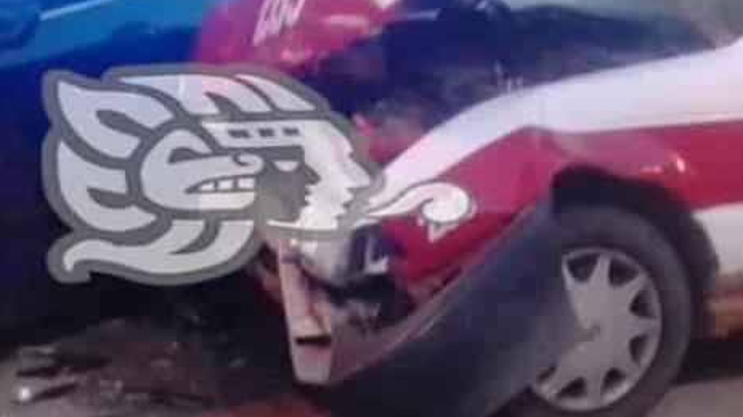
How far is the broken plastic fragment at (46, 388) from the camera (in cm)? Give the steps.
Opposite edges: (12, 393), (79, 384)
Actual size ≈ 19.8 cm
Apparent size = √((79 - 12)² + (393 - 384)²) = 68 px
Focal length ≈ 2190 px
Distance from the camera = focal length · actual size / apparent size = 2190 · 19.8 / 68 = 637.7 cm
